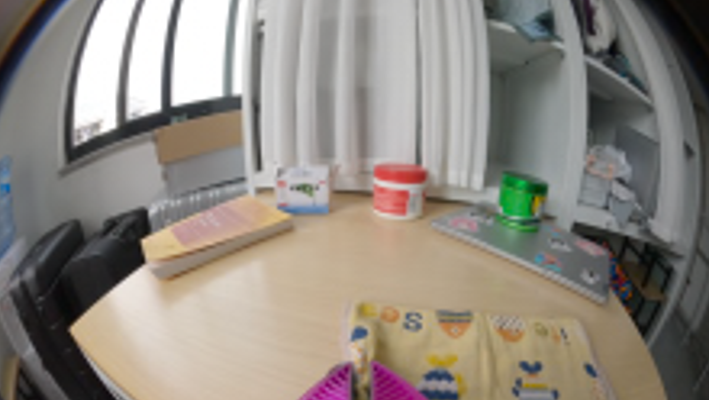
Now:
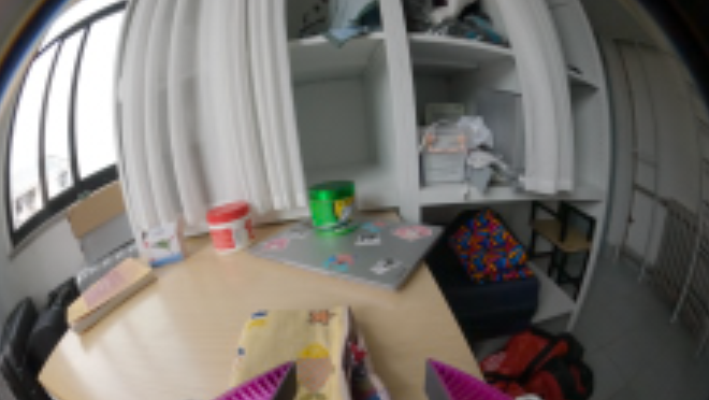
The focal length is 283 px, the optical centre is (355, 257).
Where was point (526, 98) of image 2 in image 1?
[663, 149]
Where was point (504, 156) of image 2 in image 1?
[637, 195]
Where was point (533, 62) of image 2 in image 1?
[668, 119]
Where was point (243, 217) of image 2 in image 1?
[422, 183]
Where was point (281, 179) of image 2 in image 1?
[464, 154]
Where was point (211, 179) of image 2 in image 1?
[373, 132]
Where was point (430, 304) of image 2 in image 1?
[624, 321]
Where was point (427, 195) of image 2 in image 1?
[580, 212]
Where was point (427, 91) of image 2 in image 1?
hidden
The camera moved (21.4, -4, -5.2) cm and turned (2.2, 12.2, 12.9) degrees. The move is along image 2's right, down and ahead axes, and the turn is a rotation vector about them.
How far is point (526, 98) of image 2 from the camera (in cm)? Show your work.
Same point in image 1: (663, 149)
Lens distortion: too large to triangulate
Estimated depth ≈ 49.2 cm
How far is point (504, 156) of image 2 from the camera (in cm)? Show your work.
Same point in image 1: (637, 195)
Lens distortion: too large to triangulate
Estimated depth ≈ 64.0 cm
